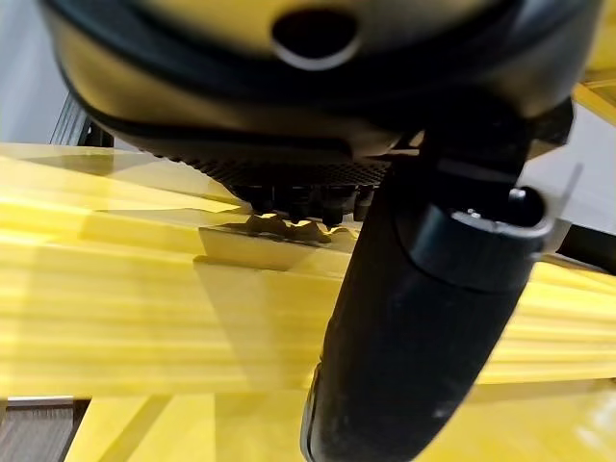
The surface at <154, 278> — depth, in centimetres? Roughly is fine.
I'd say 9 cm.

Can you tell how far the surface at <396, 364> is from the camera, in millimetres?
I'd say 76 mm.

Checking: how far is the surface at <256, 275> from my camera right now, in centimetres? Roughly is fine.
About 10 cm.

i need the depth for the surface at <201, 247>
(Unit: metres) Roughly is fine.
I'd estimate 0.10 m.

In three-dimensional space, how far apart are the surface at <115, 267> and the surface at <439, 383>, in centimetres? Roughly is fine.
My estimate is 10 cm.

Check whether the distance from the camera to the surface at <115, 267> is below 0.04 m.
no

